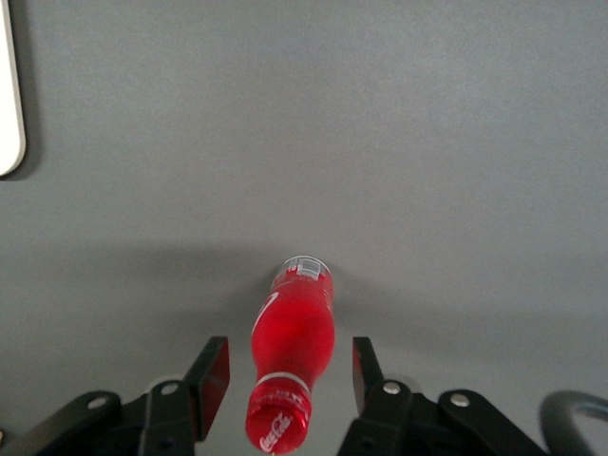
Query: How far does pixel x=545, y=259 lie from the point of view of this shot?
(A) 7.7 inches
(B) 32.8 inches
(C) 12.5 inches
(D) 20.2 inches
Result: (C) 12.5 inches
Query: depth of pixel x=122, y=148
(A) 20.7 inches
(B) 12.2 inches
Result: (B) 12.2 inches
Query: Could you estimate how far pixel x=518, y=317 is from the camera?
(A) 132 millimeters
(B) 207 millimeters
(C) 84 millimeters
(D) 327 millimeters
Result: (D) 327 millimeters
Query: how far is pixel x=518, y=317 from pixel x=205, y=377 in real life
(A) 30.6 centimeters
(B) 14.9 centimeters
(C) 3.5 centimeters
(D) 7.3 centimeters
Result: (A) 30.6 centimeters
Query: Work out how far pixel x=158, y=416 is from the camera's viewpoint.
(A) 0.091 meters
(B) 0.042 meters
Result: (A) 0.091 meters
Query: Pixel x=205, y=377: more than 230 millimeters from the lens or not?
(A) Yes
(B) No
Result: (B) No
